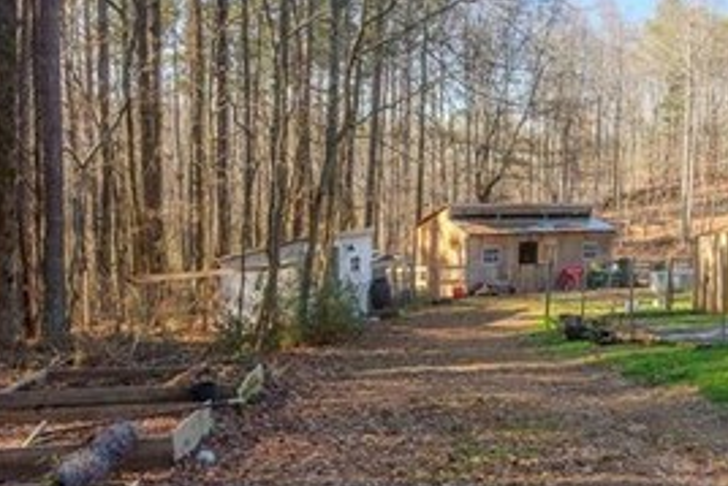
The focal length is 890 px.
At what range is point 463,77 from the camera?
24.0 metres

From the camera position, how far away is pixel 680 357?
44.4 feet

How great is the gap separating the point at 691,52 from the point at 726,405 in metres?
39.7

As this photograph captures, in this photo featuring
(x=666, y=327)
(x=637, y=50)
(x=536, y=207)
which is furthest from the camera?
(x=637, y=50)

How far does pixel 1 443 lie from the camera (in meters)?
8.14

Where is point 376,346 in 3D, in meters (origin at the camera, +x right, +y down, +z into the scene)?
(0.29, 1.98, 17.12)

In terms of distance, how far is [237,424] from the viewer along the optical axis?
9.23 metres

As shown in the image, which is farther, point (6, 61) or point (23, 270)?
point (23, 270)

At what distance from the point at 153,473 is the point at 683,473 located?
4.35 m

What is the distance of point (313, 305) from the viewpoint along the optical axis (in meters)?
16.2

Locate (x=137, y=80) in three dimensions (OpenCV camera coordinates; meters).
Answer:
(-4.95, -3.60, 20.62)

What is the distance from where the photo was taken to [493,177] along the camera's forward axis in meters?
41.8

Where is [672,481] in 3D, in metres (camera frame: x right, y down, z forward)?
(2.50, 1.93, 6.95)

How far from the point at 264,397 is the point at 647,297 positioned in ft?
74.6

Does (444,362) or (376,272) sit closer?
(444,362)

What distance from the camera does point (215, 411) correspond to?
31.4 ft

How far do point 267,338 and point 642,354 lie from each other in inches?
246

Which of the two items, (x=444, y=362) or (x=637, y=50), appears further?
(x=637, y=50)

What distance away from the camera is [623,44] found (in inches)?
2268

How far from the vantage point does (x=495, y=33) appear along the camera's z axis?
32.4m

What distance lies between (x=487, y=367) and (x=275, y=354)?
3.44 m

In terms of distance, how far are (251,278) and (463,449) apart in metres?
11.9

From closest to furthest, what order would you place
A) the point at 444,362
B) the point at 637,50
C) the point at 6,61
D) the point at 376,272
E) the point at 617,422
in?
the point at 617,422, the point at 6,61, the point at 444,362, the point at 376,272, the point at 637,50
